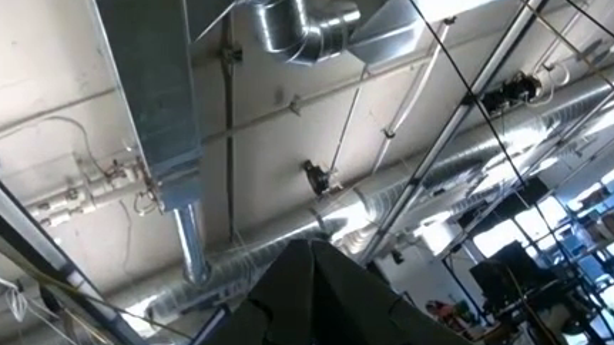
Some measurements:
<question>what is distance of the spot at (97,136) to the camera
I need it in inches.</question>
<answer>~76.6 inches.</answer>
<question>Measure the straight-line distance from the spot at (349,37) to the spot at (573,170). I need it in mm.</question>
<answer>~2967 millimeters.</answer>
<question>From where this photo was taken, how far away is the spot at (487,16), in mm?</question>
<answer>~2632 millimeters.</answer>
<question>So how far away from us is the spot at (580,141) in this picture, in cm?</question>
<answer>~391.2 centimeters.</answer>
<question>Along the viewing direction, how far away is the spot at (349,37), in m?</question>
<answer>~1.906 meters.</answer>
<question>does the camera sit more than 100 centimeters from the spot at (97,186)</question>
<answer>Yep.</answer>
